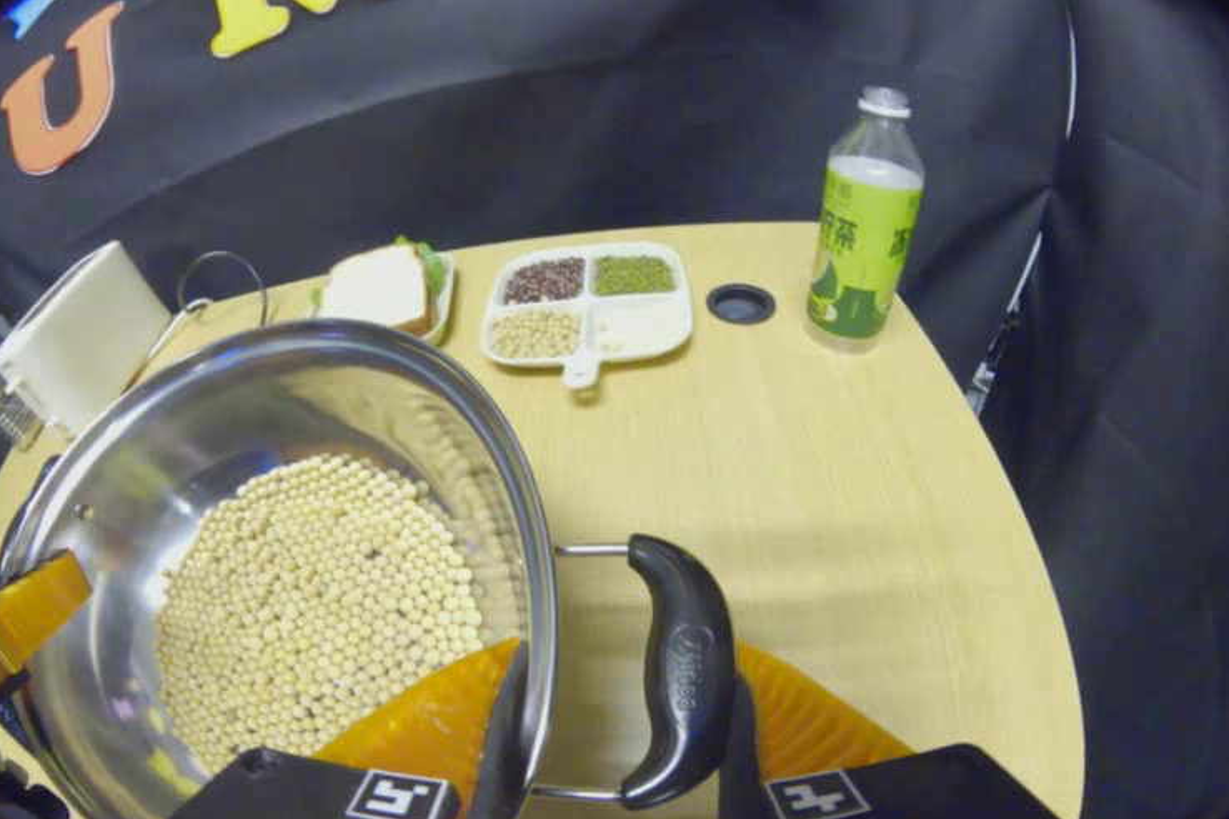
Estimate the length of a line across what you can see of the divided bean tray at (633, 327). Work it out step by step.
True size ≈ 16.7 cm
Edge pixels: (481, 325), (692, 306)
Size in pixels = sqrt((692 - 481)^2 + (325 - 306)^2) = 212 px
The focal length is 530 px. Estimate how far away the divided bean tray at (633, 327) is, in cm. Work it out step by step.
Depth = focal length * true size / size in pixels = 530 * 16.7 / 212 = 41.8 cm
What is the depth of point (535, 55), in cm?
44.1
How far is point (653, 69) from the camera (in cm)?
46.1
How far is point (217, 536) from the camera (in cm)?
21.0
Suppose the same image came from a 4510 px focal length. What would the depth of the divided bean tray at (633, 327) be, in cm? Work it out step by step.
Depth = focal length * true size / size in pixels = 4510 * 16.7 / 212 = 355.3 cm
